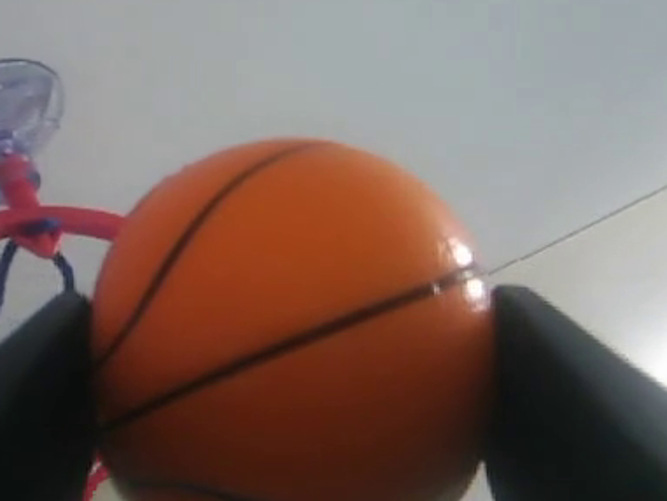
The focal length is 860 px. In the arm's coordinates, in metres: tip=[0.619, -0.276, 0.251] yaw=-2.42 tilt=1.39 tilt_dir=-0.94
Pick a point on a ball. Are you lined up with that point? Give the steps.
Ball: pixel (293, 359)
Spot straight below the gripper: (300, 390)
Offset right in the image ~ -0.009 m
Offset up in the image ~ -0.012 m (measured in the arm's xy plane; from this camera angle, the point appears above the landing spot)
Image right, in the arm's axes = (cos(yaw), sin(yaw)) = (cos(-2.42), sin(-2.42)) = (-0.751, -0.661)
Image up, in the arm's axes = (-sin(yaw), cos(yaw)) = (0.661, -0.751)
Move = offset right * image right + offset up * image up = -0.009 * (-0.751, -0.661) + (-0.012) * (0.661, -0.751) = (-0.001, 0.015) m
Goal = tip + move = (0.619, -0.276) + (-0.001, 0.015) = (0.618, -0.261) m
Distance to move = sqrt((-0.001)**2 + 0.015**2) = 0.015 m
Lined up (within 0.02 m)? 0.015 < 0.02, so yes
